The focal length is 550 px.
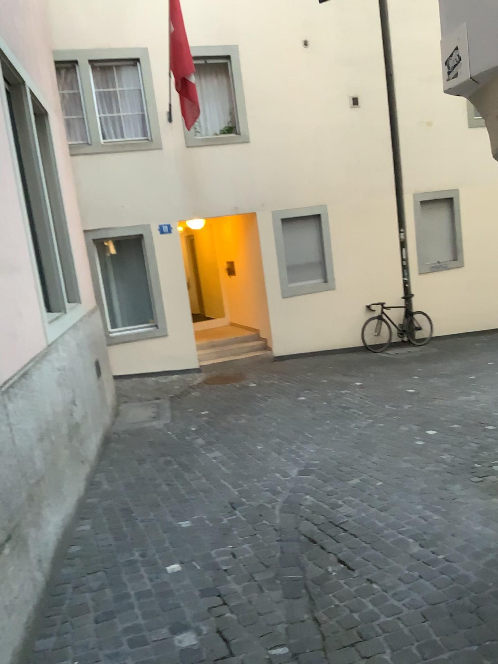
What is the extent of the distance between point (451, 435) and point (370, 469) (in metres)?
1.02

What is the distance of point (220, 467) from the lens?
15.4 feet

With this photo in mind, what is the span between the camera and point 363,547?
3053mm

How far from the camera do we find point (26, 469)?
9.73ft

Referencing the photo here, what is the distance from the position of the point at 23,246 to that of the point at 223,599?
257 centimetres

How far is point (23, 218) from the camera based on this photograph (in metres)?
3.99

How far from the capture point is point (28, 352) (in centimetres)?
340

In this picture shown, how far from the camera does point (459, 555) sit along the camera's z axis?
281cm

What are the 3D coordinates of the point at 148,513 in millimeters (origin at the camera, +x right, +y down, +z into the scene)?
(-693, 1310, 3844)

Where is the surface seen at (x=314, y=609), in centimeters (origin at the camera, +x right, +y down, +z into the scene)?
(31, 132, 257)

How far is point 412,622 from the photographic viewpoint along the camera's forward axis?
2350mm

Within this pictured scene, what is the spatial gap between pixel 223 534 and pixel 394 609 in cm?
126

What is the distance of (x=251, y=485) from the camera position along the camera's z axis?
421 cm

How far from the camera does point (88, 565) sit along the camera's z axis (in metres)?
3.16

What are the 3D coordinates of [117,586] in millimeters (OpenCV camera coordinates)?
(-691, 1378, 2922)

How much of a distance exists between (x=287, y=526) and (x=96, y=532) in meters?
1.25
